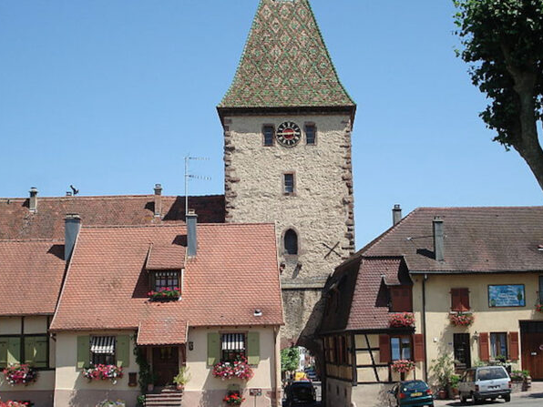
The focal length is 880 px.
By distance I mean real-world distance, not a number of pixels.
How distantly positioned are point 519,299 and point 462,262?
8.62 feet

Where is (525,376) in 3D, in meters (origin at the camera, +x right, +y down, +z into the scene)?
(9.30, 6.35, 32.38)

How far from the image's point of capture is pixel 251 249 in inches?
1300

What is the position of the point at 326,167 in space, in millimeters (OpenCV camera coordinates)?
(2528, -1630, 40478)

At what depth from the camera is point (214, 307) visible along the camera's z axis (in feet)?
100

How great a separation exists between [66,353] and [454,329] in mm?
14442

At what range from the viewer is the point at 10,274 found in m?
32.8

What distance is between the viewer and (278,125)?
133ft

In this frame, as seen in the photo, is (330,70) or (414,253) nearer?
(414,253)

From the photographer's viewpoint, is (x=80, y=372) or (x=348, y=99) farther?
(x=348, y=99)

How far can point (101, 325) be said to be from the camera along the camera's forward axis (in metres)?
29.8

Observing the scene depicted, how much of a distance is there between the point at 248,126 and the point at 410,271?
11345 millimetres

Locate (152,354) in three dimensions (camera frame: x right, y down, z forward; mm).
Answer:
(-4055, 5158, 30079)

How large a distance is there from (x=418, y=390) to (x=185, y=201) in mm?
17128

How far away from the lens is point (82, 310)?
30477 mm

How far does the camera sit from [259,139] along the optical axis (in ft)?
134

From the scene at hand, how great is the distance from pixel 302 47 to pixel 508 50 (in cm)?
2290

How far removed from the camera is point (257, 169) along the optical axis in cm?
4053

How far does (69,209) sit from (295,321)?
476 inches

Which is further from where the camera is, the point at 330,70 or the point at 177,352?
the point at 330,70

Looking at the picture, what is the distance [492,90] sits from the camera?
21097mm
